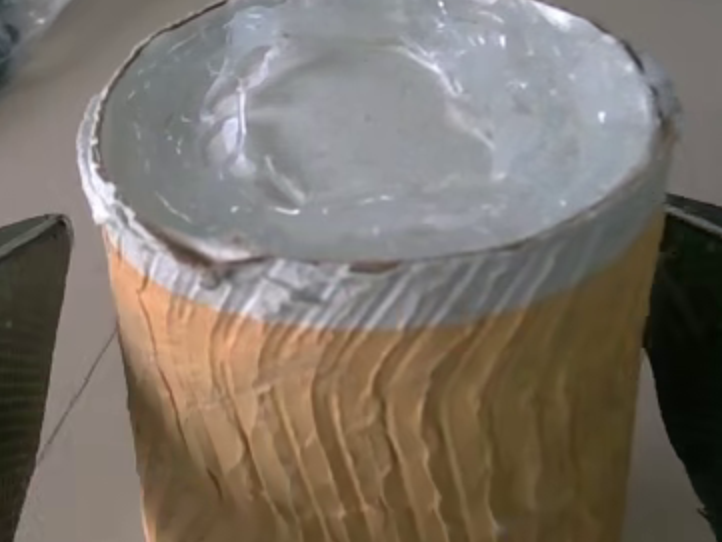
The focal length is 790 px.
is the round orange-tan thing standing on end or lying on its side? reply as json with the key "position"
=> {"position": "standing on end"}
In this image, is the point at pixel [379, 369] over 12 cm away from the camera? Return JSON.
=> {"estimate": false}
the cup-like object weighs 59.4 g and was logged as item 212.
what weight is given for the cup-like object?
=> it's given as 59.4 g.
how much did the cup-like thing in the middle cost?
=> can't tell what it cost from a photo.
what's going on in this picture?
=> a close view of a round, cup-like object with wrinkled orange-tan sides, a whitish rim and a shiny grey top, with dark gripper fingers on either side.
